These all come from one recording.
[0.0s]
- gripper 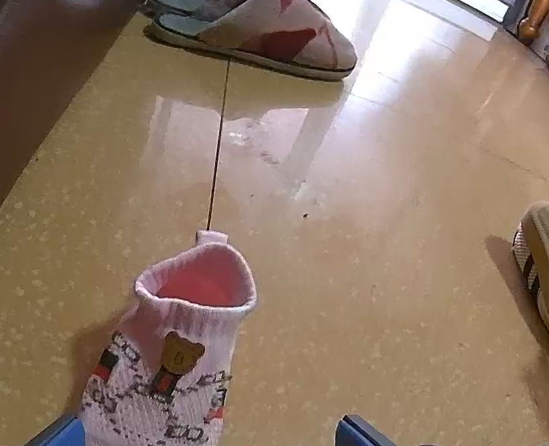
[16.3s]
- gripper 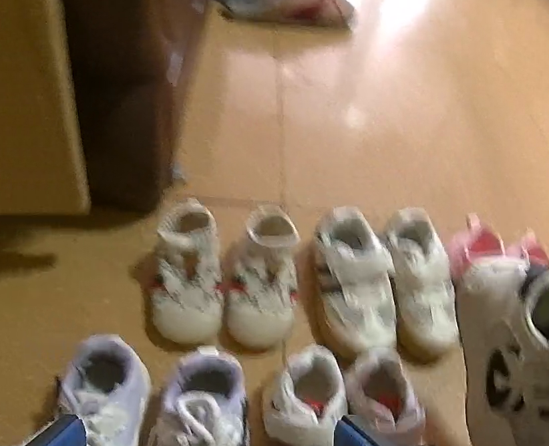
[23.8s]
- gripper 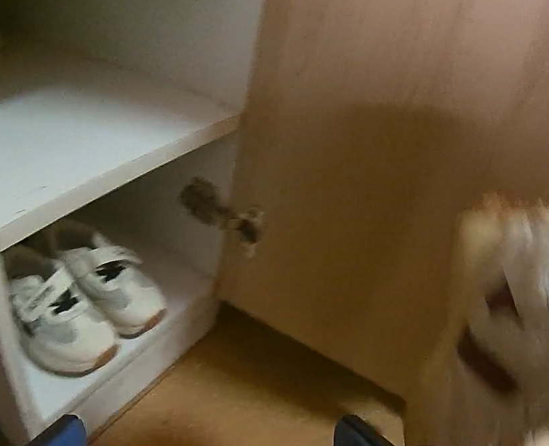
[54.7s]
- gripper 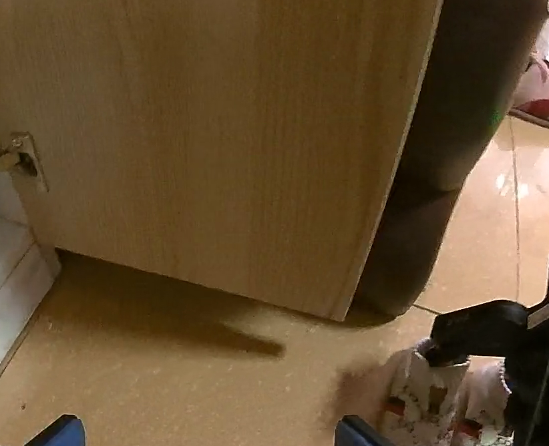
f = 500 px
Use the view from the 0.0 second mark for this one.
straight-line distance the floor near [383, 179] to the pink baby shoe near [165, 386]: 13.6 inches
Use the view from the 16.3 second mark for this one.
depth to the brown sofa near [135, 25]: 13.7 inches
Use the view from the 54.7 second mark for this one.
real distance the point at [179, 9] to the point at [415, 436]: 14.7 inches
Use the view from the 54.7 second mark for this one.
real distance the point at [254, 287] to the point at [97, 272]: 8.0 inches
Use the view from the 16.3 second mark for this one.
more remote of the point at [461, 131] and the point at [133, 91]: the point at [461, 131]
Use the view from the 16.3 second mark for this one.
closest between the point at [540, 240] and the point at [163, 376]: the point at [163, 376]
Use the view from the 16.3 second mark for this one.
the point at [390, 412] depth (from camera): 14.7 inches
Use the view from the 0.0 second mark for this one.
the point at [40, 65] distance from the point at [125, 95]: 6.3 inches
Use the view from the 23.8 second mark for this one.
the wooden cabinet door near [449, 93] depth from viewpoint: 14.1 inches
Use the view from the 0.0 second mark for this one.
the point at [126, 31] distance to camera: 21.9 inches
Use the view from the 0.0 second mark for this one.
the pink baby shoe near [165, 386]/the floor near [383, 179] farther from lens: the floor
